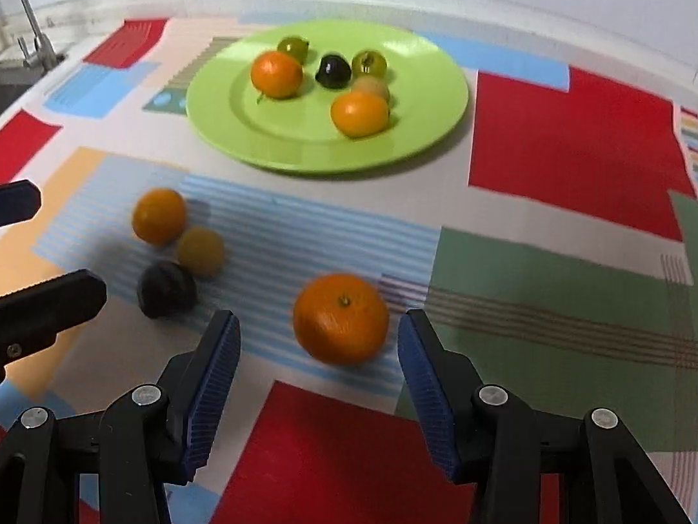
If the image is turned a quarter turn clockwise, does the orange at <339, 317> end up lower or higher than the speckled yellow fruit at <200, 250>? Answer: Lower.
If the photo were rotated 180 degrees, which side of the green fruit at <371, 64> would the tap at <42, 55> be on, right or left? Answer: Right.
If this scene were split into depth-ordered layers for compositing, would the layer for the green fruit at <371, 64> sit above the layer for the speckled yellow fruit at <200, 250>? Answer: No.
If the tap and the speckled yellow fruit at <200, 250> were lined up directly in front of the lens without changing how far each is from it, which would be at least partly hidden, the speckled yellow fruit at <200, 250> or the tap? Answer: The tap.
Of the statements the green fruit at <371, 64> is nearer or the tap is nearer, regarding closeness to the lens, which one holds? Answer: The green fruit is nearer.
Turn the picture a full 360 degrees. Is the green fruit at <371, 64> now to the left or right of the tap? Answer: Right.
